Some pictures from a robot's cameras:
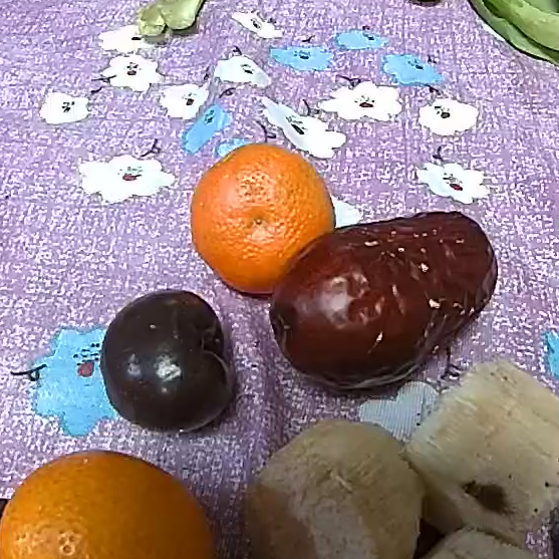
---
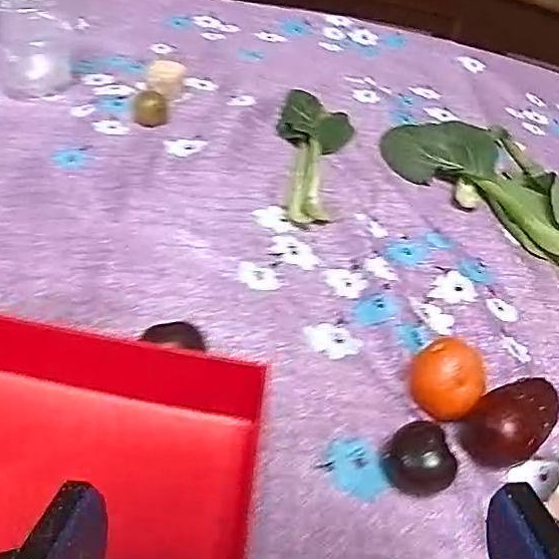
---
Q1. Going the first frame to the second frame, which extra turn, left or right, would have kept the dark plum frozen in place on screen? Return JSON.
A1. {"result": "right"}

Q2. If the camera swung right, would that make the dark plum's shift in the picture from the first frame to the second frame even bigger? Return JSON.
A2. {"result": "no"}

